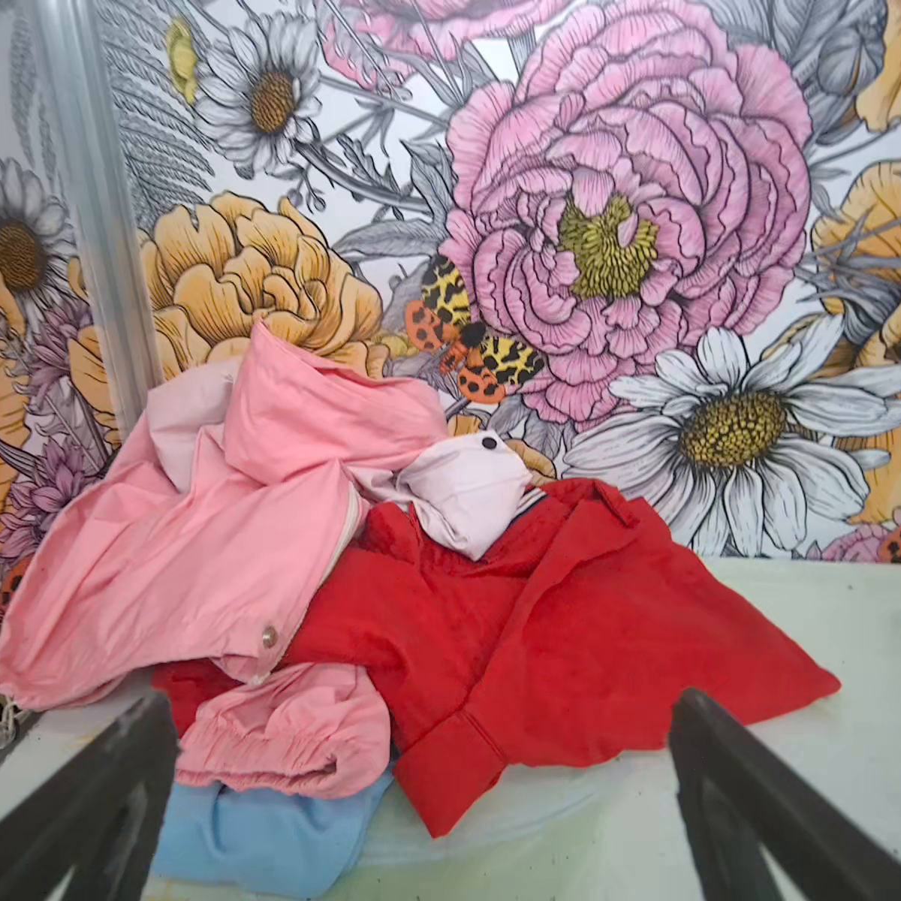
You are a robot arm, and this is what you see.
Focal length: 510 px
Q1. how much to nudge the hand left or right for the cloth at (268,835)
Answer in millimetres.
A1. 78 to the left

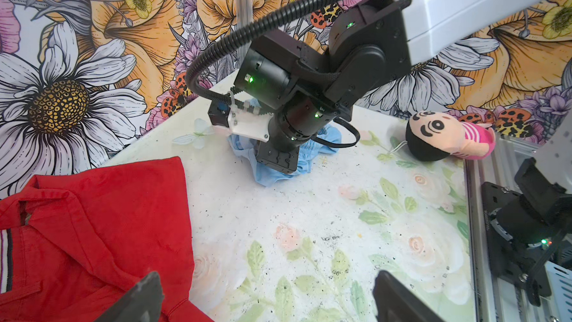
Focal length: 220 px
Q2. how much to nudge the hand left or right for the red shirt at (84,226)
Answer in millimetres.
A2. 285 to the left

